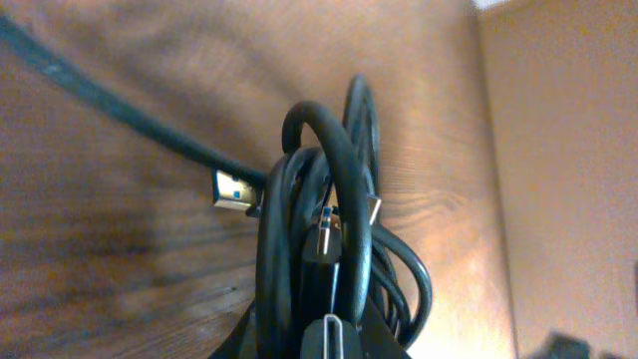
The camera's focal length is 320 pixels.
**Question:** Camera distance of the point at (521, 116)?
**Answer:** About 69.3 cm.

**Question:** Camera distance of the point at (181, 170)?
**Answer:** About 11.4 cm.

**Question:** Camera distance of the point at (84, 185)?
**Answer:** About 9.0 cm.

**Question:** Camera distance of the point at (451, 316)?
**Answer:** About 33.8 cm.

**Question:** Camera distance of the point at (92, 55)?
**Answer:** About 9.5 cm.

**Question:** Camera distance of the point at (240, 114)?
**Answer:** About 13.8 cm.

